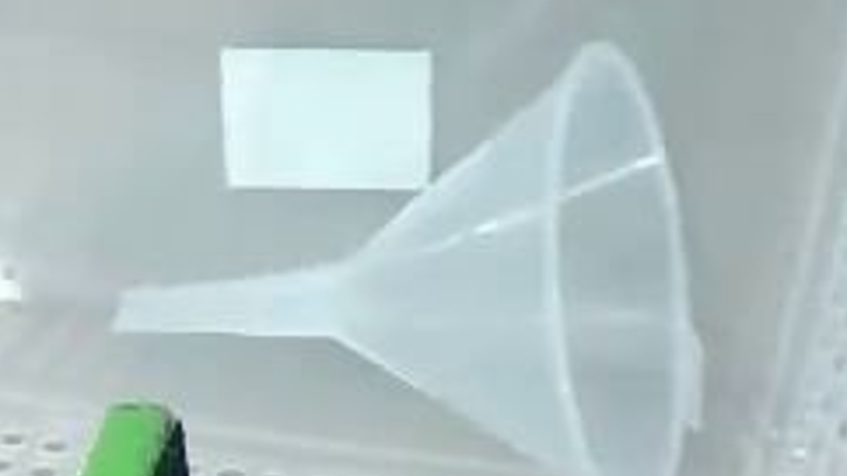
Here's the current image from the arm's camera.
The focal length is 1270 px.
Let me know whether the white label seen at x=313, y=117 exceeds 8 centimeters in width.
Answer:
Nope.
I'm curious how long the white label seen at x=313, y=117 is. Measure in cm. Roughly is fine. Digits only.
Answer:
5
